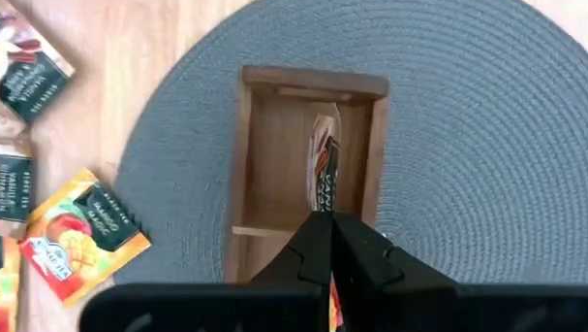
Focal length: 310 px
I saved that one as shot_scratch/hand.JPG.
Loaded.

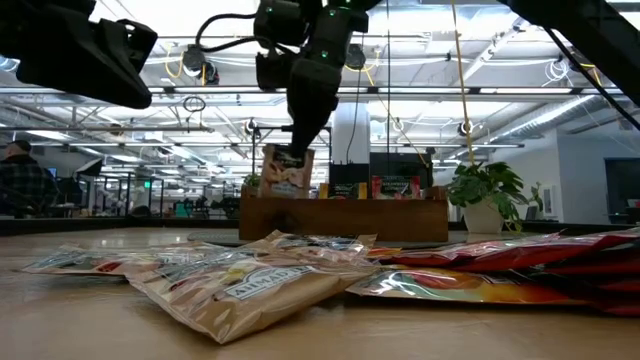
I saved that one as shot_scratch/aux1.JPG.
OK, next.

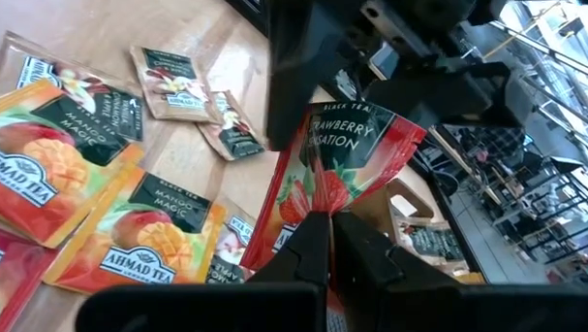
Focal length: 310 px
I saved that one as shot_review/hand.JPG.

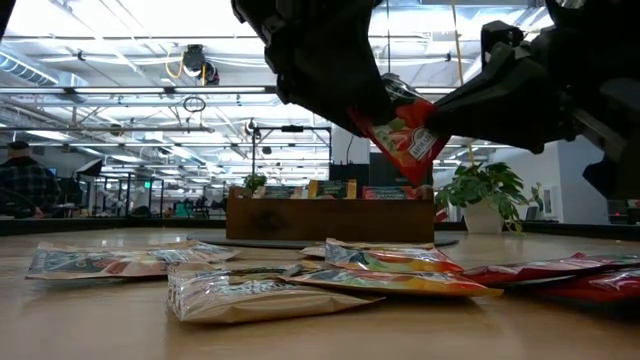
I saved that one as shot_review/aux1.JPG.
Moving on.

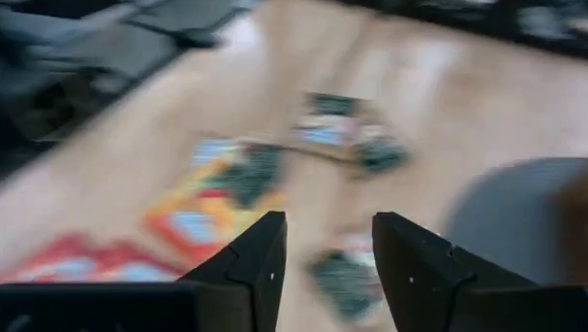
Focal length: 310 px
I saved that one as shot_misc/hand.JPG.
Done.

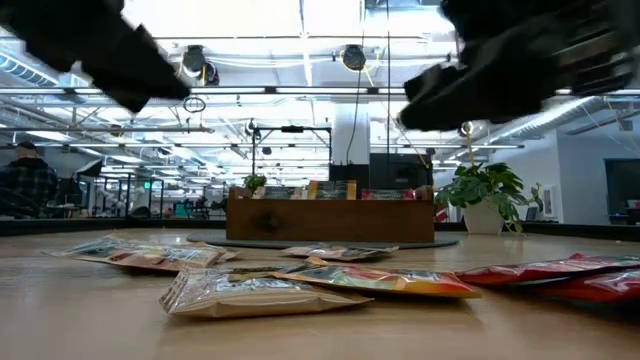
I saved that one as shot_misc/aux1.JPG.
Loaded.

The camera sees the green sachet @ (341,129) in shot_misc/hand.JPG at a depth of 29.4 cm.
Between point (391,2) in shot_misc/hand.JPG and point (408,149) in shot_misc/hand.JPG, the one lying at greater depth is point (391,2) in shot_misc/hand.JPG.
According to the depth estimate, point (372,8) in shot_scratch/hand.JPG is 20.3 cm from the camera.
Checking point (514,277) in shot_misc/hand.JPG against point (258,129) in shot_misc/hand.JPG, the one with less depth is point (514,277) in shot_misc/hand.JPG.
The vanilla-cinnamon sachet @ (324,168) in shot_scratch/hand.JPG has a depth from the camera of 11.7 cm.
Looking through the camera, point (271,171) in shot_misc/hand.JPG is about 25.6 cm away.
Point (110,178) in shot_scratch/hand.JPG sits 21.2 cm from the camera.
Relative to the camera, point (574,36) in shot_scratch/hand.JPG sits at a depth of 20.5 cm.
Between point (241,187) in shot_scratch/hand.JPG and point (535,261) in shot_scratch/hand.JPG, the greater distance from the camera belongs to point (535,261) in shot_scratch/hand.JPG.
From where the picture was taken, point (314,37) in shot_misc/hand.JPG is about 42.5 cm away.
